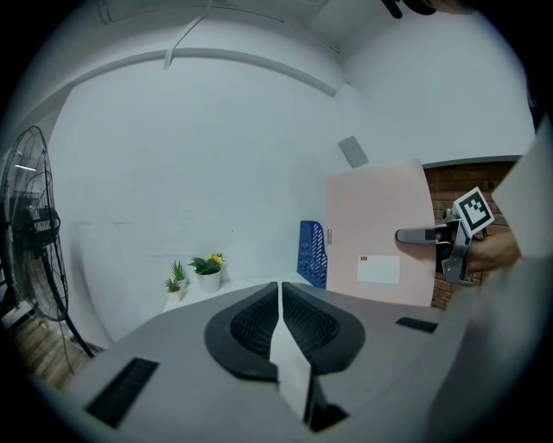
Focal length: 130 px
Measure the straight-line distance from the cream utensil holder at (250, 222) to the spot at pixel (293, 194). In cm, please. I'd need a view that shows the cream utensil holder, and this one doesn't.
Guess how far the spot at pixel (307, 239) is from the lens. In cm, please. Roughly 65.8 cm from the viewpoint.
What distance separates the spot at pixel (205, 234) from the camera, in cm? Estimated at 53.2 cm.
